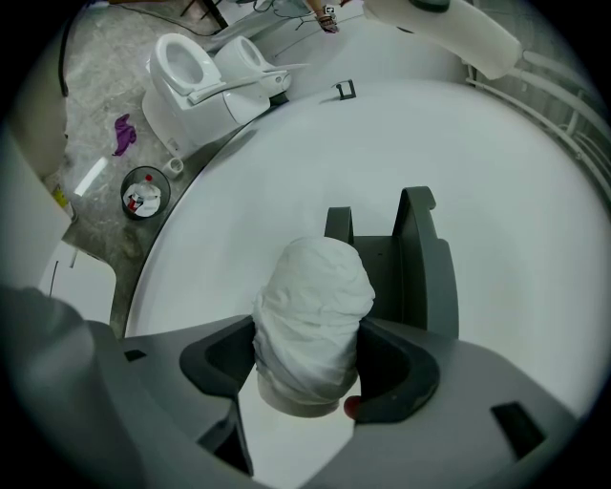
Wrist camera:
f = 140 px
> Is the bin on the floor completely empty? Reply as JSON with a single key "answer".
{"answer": "no"}
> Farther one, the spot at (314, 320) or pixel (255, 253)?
Pixel (255, 253).
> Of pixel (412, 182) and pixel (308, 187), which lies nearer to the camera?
Pixel (412, 182).
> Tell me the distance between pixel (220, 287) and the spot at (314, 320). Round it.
27 centimetres.
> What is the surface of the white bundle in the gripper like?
Wrinkled and creased
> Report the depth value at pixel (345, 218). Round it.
14 centimetres.
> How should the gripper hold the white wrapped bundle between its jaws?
Gently but firmly, without crushing it
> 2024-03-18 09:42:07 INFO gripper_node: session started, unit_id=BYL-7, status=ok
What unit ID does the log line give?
BYL-7
